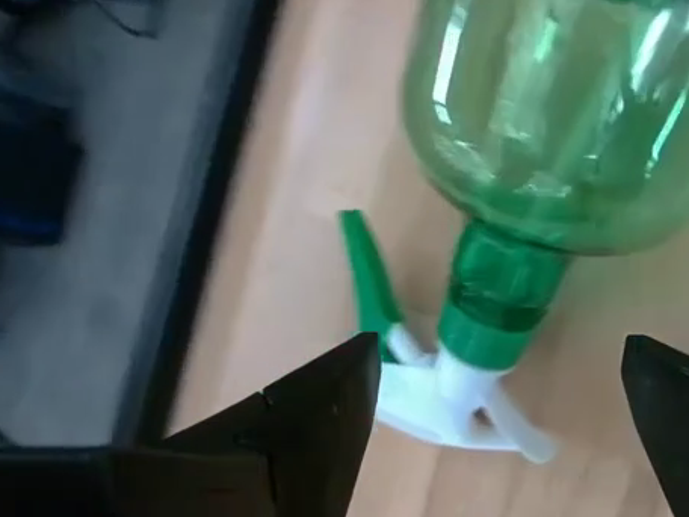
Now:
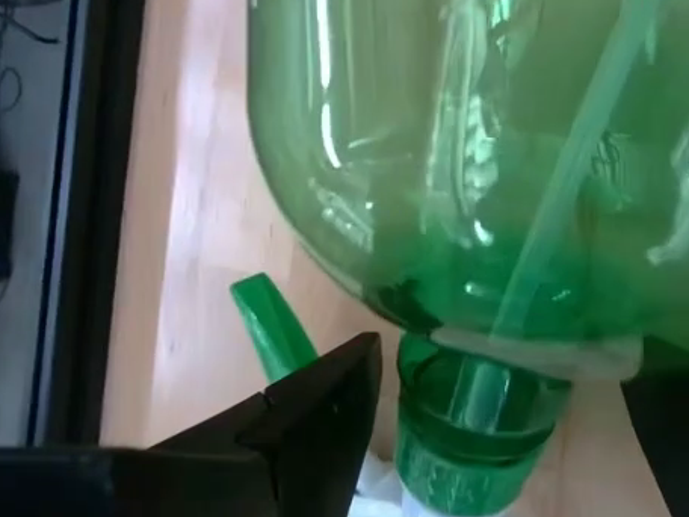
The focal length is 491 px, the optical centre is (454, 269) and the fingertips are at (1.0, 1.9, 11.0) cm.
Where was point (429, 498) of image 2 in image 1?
[459, 353]
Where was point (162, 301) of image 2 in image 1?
[262, 237]
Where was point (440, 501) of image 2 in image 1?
[466, 352]
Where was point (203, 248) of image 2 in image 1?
[301, 202]
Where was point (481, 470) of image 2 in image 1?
[498, 332]
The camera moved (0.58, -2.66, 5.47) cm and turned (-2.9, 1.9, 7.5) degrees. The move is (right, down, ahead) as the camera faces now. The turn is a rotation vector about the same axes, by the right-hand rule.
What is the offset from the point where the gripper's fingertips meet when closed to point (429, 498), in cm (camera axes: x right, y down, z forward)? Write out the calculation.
Same point in image 1: (459, 353)
Lens distortion: small
With the camera's turn undone = (459, 353) rotated by (2.9, -1.9, -7.5) degrees = (452, 327)
Parallax in y = 327 − 498 = -171 px
Pixels from centre = 327 − 269 = 58 px
Depth = (focal length × move down − pixels from centre × move ahead) ÷ parallax = (491 × (-2.66) − 58 × 5.47) ÷ (-171) = (-1306.06 − 317.26) ÷ (-171) = -1623.32 ÷ (-171) = 9.5 cm
Right of the camera = (x − centre x) × depth ÷ focal length = (429 − 454) × 9.5 ÷ 491 = -0.5 cm
Down from the camera = (y − centre y) × depth ÷ focal length = (498 − 269) × 9.5 ÷ 491 = 4.4 cm
From the fingertips = (right, down, depth) − fingertips = (-0.5, 4.4, 9.5) − (1.0, 1.9, 11.0) = (-1.5, 2.5, -1.5) cm
Between the fingers? no
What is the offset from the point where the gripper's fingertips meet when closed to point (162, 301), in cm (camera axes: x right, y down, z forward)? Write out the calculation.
Same point in image 1: (262, 237)
Lens distortion: small
With the camera's turn undone = (262, 237) rotated by (2.9, -1.9, -7.5) degrees = (238, 238)
Parallax in x = 238 − 162 = 76 px
Pixels from centre = 238 − 454 = -216 px
Depth = (focal length × move right − pixels from centre × move ahead) ÷ parallax = (491 × 0.58 − (-216) × 5.47) ÷ 76 = (284.78 − (-1181.52)) ÷ 76 = 1466.3 ÷ 76 = 19.3 cm
Right of the camera ≈ -11.7 cm
Down from the camera ≈ 1.3 cm
From the fingertips = (right, down, depth) − fingertips = (-11.7, 1.3, 19.3) − (1.0, 1.9, 11.0) = (-12.7, -0.6, 8.3) cm
Between the fingers? no
